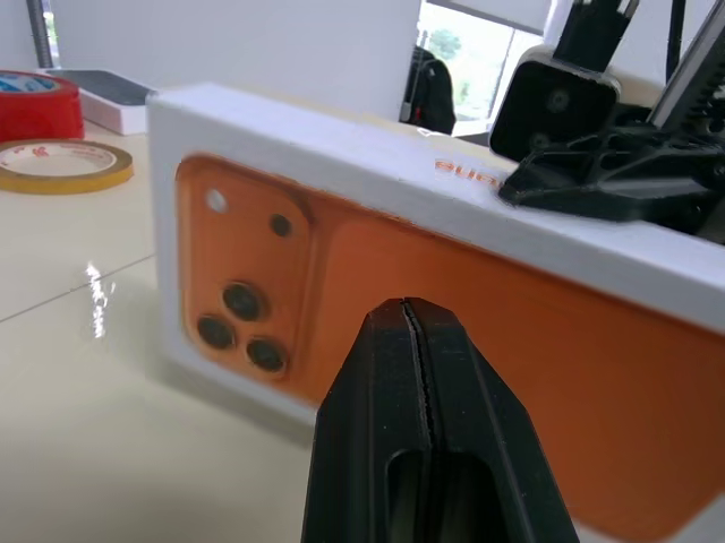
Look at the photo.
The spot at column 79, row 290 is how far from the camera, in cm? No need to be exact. 23 centimeters
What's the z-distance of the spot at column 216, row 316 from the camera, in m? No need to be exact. 0.15 meters
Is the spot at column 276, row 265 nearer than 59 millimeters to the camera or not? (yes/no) No
